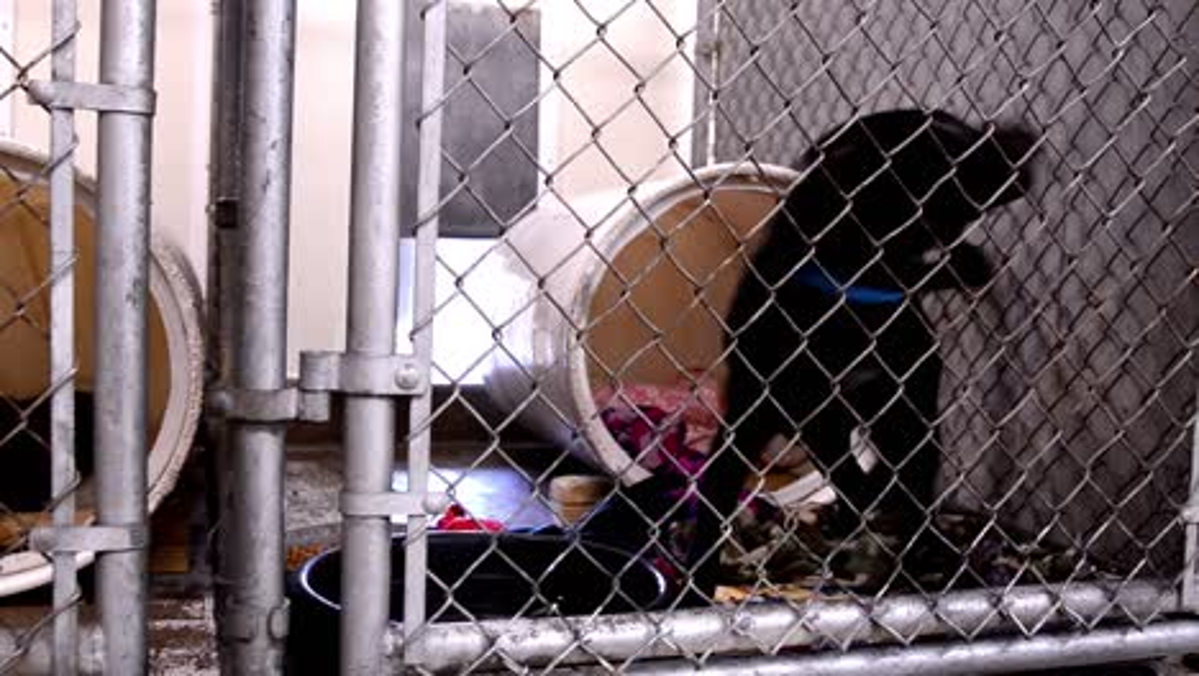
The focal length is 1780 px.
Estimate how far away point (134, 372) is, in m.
1.648
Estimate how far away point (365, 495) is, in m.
1.671
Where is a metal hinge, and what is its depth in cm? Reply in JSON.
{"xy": [93, 98], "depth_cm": 161.7}
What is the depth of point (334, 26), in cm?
376.6
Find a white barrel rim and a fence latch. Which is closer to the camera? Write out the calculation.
White barrel rim: at (611, 247), depth ~ 262.6 cm
Fence latch: at (362, 375), depth ~ 166.6 cm
Comparison: 166.6 < 262.6
Answer: fence latch
